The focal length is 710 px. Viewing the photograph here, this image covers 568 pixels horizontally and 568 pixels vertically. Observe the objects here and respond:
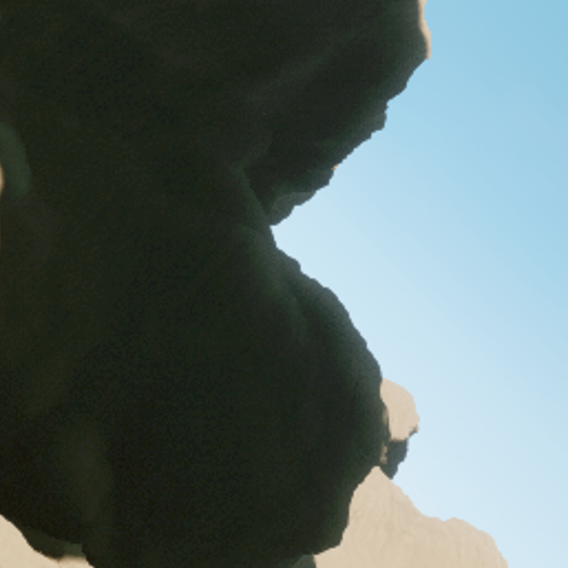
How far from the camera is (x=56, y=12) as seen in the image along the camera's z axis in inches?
1223

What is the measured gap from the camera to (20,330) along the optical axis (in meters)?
28.1

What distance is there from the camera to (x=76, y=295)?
31.6 m

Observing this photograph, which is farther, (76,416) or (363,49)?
(363,49)

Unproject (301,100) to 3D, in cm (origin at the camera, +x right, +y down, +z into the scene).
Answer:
(105, -1196, 4464)

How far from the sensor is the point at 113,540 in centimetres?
3368

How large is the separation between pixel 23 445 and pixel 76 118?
14.7m

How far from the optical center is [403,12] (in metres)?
43.8

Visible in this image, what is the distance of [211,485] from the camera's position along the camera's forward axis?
1428 inches

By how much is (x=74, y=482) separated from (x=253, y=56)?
22.1m

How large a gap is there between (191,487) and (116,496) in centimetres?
359

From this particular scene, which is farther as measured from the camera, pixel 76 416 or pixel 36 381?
pixel 76 416

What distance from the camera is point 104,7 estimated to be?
3439cm

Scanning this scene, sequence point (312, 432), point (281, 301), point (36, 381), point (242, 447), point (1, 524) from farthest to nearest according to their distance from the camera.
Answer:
1. point (281, 301)
2. point (312, 432)
3. point (242, 447)
4. point (36, 381)
5. point (1, 524)

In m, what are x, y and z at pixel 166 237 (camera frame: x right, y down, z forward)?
(-6.32, -2.61, 37.23)

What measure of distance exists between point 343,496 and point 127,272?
17.7 m

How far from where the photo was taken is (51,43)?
31091 millimetres

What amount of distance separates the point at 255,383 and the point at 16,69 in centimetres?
2047

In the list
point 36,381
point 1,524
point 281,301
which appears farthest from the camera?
point 281,301

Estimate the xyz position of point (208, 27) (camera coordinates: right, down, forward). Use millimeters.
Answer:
(-3883, -13237, 34480)

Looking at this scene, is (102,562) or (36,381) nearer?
(36,381)

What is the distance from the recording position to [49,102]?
102ft

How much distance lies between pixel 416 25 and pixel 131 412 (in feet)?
97.1
